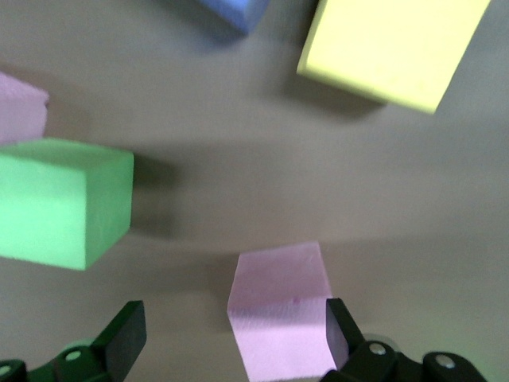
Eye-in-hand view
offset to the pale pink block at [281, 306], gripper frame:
Right 2.5 centimetres / down 0.4 centimetres / forward 0.4 centimetres
